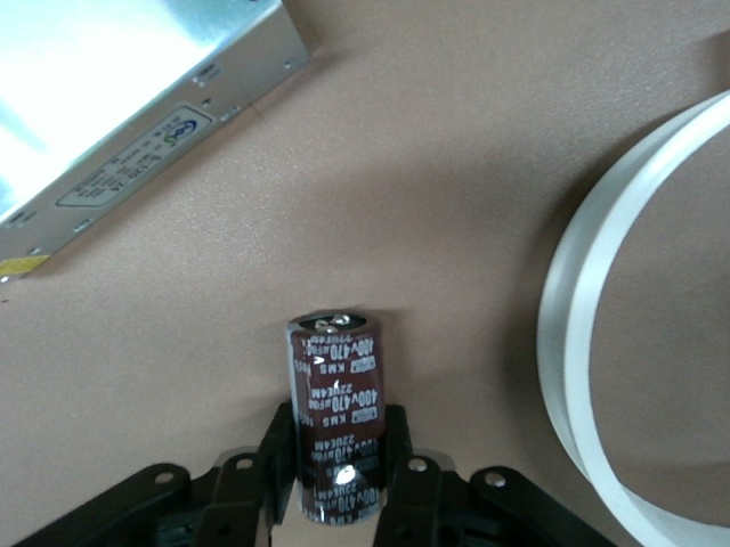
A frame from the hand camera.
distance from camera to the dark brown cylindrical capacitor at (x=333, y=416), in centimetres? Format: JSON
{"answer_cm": 13.1}
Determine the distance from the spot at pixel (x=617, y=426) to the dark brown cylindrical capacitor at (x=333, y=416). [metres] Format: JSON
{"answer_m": 0.102}
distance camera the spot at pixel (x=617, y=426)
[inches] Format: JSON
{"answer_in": 6.1}
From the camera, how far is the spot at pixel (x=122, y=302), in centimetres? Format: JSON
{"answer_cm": 15.6}
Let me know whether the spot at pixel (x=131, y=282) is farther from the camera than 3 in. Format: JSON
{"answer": true}
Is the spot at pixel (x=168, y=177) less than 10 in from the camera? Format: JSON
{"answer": true}
